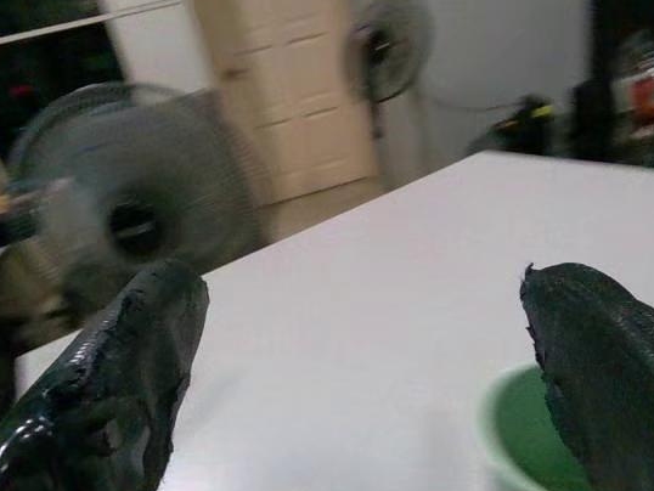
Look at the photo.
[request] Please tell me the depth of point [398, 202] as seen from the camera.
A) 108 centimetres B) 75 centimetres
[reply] B) 75 centimetres
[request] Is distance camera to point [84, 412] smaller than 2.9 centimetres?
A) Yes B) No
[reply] B) No
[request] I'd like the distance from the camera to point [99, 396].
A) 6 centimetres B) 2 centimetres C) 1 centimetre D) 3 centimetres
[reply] A) 6 centimetres
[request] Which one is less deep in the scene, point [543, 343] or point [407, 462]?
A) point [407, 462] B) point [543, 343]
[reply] B) point [543, 343]
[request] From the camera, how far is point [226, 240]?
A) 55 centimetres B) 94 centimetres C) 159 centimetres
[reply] B) 94 centimetres
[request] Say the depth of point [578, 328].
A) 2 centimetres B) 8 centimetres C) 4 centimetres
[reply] B) 8 centimetres
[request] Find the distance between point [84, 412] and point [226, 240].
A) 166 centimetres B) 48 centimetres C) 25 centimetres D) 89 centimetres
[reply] D) 89 centimetres
